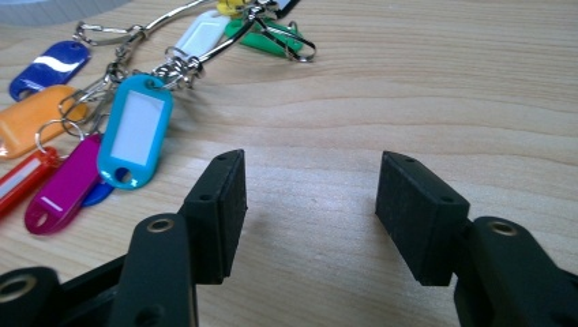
In this photo, of point (435, 215) and point (68, 187), the more distant one is point (68, 187).
Seen from the camera, point (147, 130) lies at a depth of 12.2 centimeters.
Along the camera's viewing axis, the light blue tag at (135, 130) is 12.2 centimeters out.
Out of point (224, 106) and point (333, 273), closest to the camera is point (333, 273).
Along the camera's viewing axis, point (371, 127) is 13.3 centimeters out.
Point (351, 49) sits 15.8 centimeters from the camera.
The distance of point (224, 106) from the light blue tag at (135, 130) is about 4.2 centimeters.
